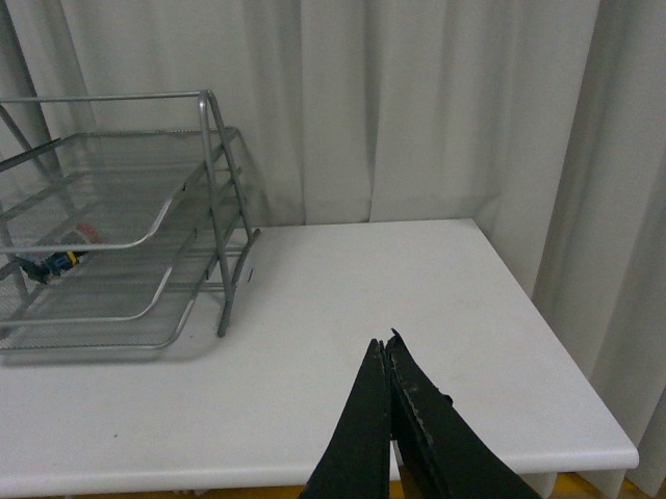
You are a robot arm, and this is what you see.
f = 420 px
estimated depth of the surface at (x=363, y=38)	24 inches
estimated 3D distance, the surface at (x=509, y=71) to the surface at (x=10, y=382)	30 inches
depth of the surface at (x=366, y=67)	25 inches
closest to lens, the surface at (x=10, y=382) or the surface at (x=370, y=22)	the surface at (x=10, y=382)
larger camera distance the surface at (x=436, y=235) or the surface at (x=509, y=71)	the surface at (x=436, y=235)
